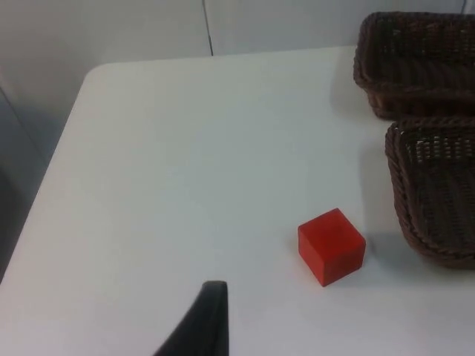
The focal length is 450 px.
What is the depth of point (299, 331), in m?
0.441
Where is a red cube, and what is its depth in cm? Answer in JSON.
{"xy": [332, 246], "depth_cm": 44.4}
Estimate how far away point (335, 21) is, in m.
0.721
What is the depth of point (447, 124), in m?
0.520
